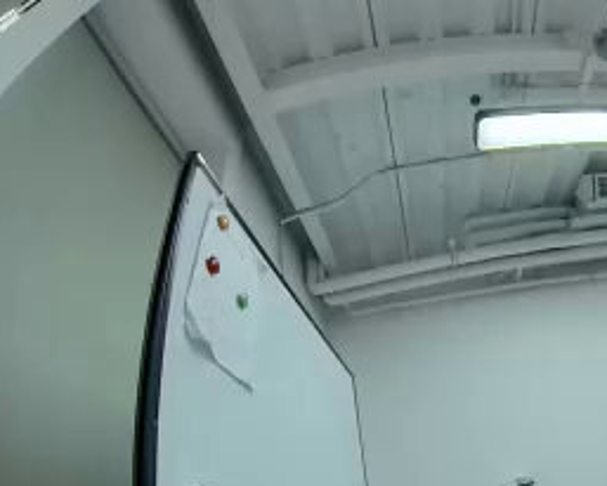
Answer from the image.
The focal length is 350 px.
Depth to point (501,314), please. [metres] Tell me briefly.
Depth: 2.4 meters.

Does point (383,364) appear closer to the camera than point (504,437) in this picture? (yes/no)
No.

depth of point (135,454)
[metres] Answer in a sentence.
It's 0.3 meters away.

